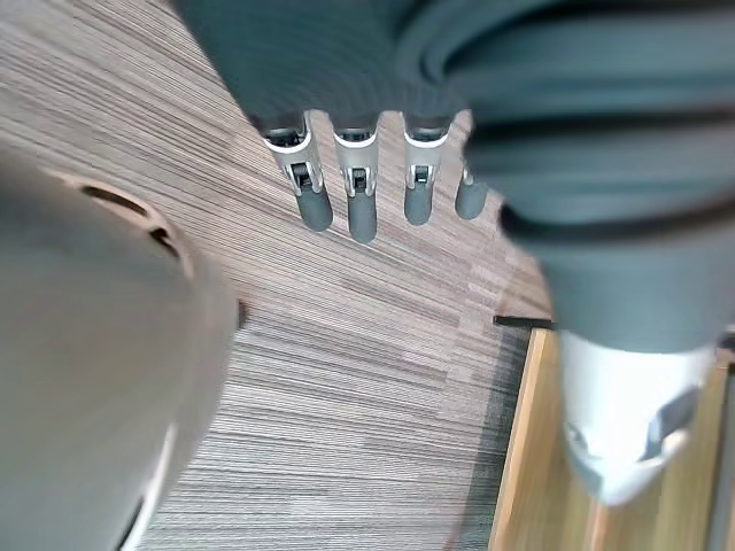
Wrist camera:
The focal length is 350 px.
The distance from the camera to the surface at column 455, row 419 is 75.3 cm.
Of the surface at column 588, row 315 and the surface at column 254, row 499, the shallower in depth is the surface at column 588, row 315.
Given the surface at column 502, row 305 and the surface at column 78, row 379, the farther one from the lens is the surface at column 502, row 305.
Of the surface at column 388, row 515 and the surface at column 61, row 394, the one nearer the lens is the surface at column 61, row 394.
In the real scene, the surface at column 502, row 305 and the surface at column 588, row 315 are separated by 81.8 cm, point to point.
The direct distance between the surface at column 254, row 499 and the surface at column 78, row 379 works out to 51.8 cm.
